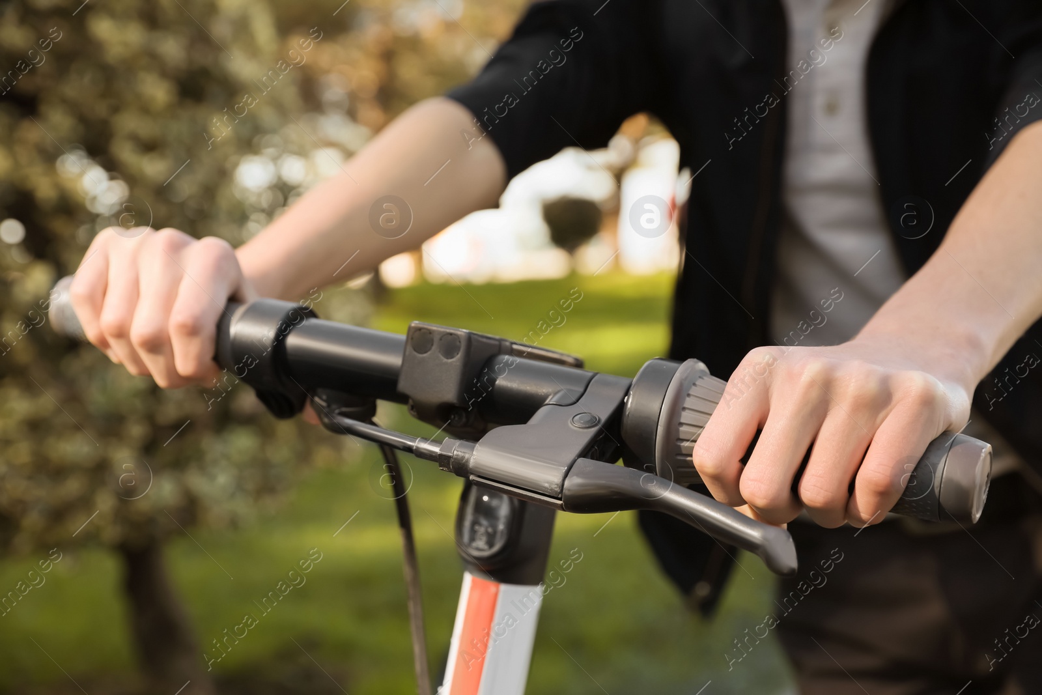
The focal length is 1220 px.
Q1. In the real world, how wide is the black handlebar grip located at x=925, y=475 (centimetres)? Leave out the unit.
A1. 3.3

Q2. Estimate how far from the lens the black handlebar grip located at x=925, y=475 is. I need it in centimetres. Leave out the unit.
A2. 45.2

